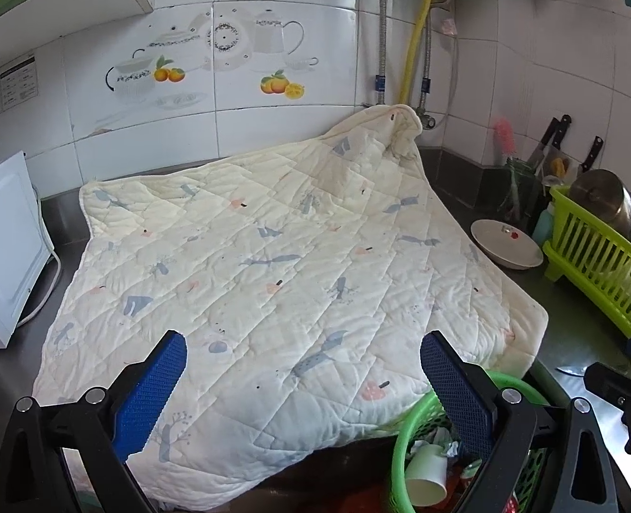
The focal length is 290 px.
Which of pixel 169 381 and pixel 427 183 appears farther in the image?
pixel 427 183

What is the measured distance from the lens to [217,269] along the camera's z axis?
454 millimetres

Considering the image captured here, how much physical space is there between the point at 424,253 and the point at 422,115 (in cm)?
38.6

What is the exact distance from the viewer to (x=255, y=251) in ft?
1.642

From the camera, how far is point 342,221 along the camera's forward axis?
1.961ft

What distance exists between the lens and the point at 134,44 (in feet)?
1.228

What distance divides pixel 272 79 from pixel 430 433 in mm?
739

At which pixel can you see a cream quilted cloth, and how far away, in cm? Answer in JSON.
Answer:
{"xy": [263, 267], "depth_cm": 46.5}

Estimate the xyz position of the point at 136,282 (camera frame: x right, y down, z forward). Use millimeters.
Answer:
(-291, 43, 412)

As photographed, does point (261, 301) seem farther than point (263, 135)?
No

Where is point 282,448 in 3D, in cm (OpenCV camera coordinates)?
(-3.3, 19.9, 25.5)

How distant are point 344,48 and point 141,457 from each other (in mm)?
798

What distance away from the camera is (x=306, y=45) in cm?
51.4

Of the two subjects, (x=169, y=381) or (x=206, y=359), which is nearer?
(x=169, y=381)

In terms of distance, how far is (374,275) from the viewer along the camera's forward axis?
0.459 meters

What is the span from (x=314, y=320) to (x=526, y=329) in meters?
0.322

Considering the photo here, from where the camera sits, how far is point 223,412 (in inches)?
10.43

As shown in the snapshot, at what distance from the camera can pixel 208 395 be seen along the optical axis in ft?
0.916
